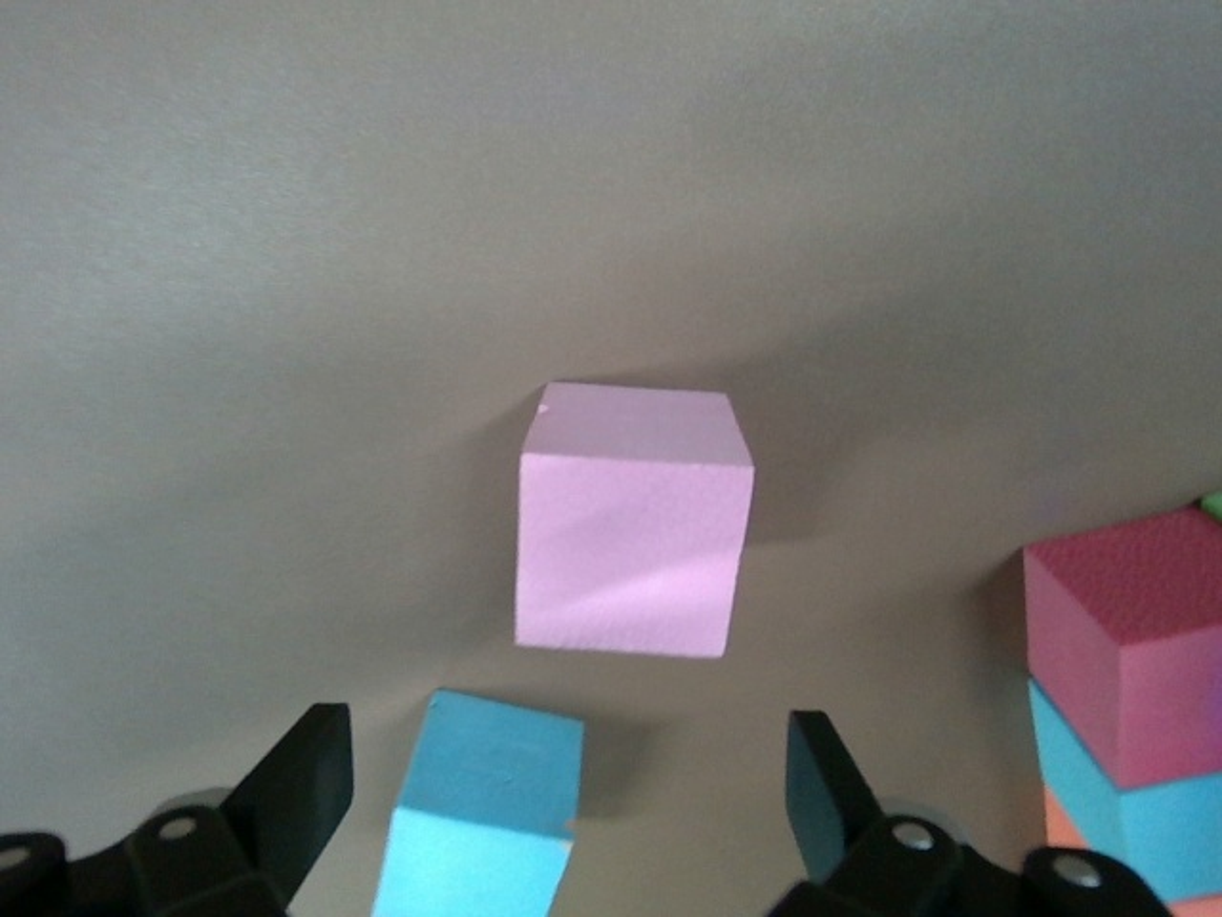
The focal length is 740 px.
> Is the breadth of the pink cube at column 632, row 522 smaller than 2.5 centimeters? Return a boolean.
false
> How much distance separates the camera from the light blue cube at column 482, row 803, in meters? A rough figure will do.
Approximately 0.25 meters.
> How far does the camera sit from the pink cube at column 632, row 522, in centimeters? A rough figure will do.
Roughly 20 centimeters from the viewpoint.
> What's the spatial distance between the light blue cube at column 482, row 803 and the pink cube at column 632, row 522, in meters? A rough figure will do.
My estimate is 0.13 meters.
